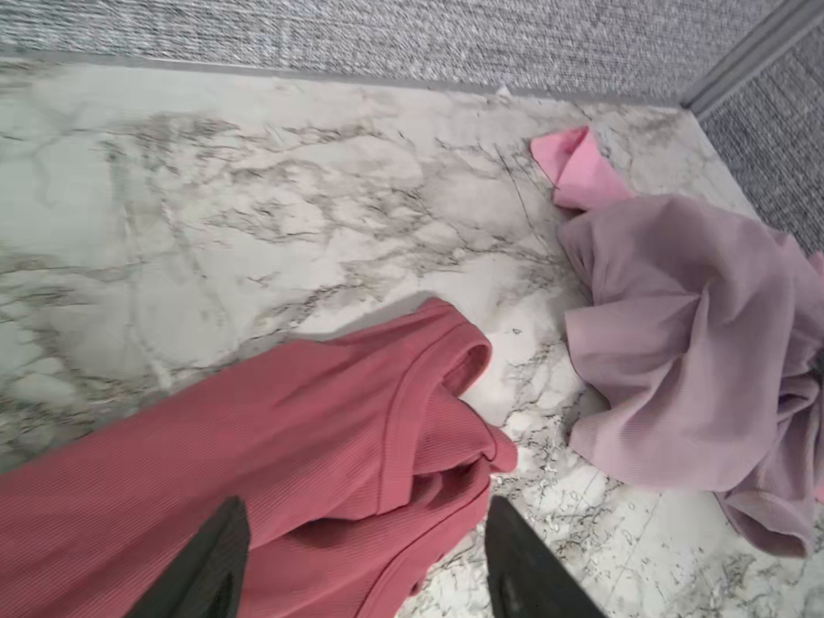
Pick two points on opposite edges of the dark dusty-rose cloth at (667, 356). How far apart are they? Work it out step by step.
Physical span: about 22.5 cm
Edge pixels: (605, 472), (742, 216)
Apparent span = sqrt((742 - 605)^2 + (472 - 216)^2) = 290 px
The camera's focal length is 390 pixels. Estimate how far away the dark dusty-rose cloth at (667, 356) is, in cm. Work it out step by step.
Depth = focal length * physical span / apparent span = 390 * 22.5 / 290 = 30.3 cm
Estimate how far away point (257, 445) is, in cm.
23.6
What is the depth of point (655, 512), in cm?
31.4
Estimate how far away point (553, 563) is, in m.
0.071
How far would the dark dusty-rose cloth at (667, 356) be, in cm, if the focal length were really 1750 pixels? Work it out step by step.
Depth = focal length * physical span / apparent span = 1750 * 22.5 / 290 = 135.8 cm
